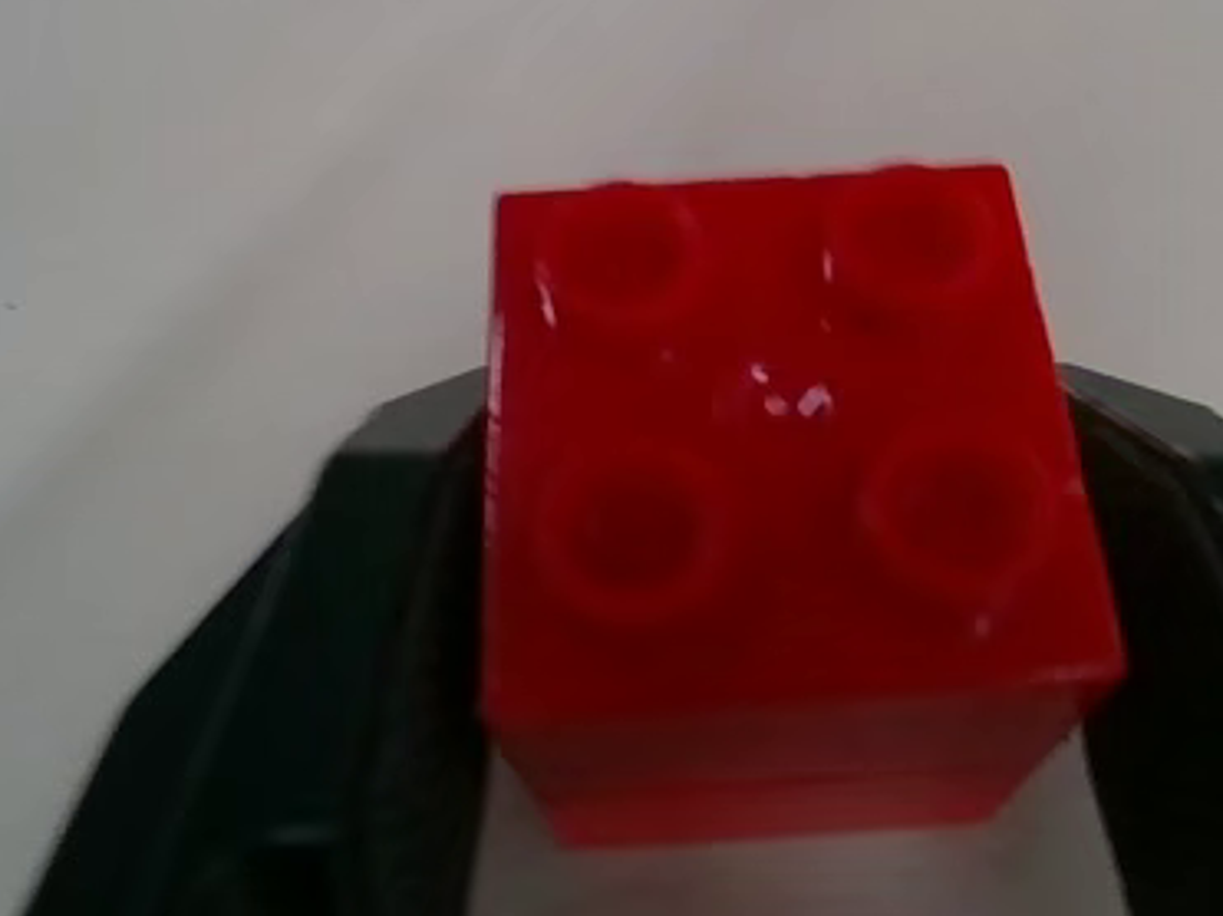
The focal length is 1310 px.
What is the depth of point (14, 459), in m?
0.112
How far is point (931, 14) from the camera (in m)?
0.138
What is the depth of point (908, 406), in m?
0.075
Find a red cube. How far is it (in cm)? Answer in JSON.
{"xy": [796, 578], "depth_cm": 7.0}
